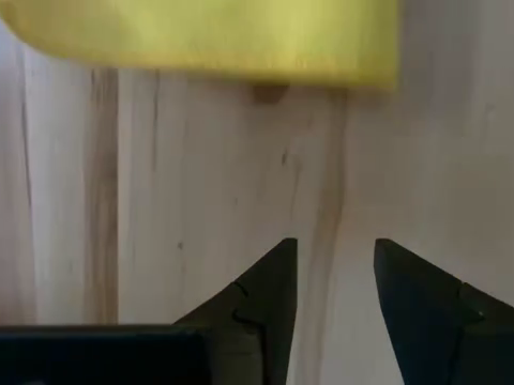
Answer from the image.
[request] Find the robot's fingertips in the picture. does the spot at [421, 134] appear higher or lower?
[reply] higher
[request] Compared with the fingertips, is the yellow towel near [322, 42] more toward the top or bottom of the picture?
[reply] top
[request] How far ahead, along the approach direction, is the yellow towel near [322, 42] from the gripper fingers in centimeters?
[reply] 4.9 cm
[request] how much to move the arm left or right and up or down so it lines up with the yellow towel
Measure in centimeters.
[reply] 0.5 cm left, then 6.5 cm up
